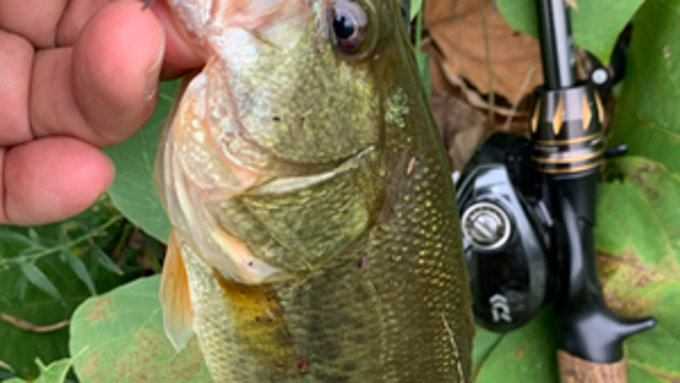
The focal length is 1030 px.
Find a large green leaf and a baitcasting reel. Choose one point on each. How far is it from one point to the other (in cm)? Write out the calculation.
Large green leaf: pixel (166, 375), depth ≈ 35.6 cm
Baitcasting reel: pixel (506, 234), depth ≈ 34.4 cm
Difference across the image ≈ 12.6 cm
Depth difference = 35.6 - 34.4 = 1.2 cm
Distance = √(difference across the image² + depth difference²) = √(12.6² + 1.2²) = 12.7 cm
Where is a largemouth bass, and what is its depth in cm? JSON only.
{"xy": [320, 239], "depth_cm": 26.1}
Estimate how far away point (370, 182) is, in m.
0.259
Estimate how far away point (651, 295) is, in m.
0.381
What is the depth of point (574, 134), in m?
0.343
